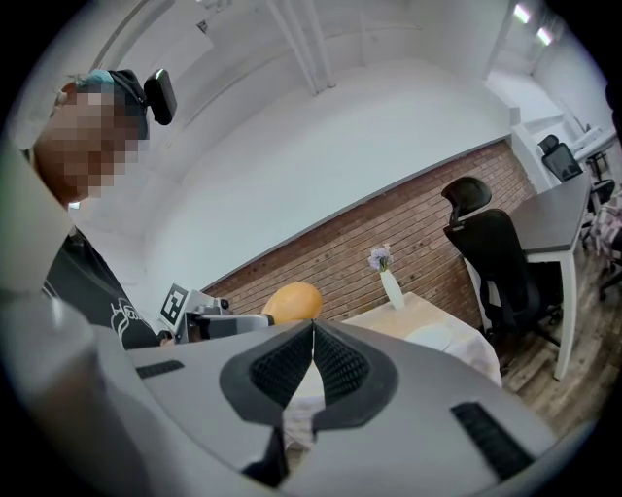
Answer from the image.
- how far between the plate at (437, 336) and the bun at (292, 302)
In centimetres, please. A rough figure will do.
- ~47 cm
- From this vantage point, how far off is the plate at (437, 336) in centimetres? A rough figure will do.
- ~32 cm
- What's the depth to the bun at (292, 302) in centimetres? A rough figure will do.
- ~17 cm
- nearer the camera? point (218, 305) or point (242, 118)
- point (218, 305)
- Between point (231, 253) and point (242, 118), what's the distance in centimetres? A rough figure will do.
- ~165 cm
